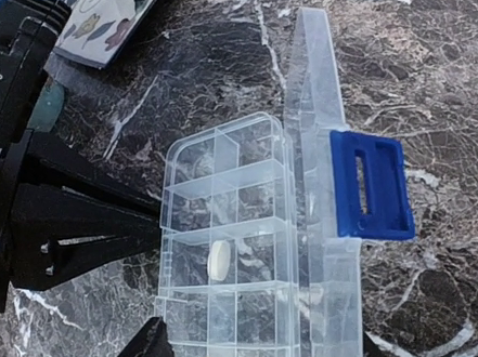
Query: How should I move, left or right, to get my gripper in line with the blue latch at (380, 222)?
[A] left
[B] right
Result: B
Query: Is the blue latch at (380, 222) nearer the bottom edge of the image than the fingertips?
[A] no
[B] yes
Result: A
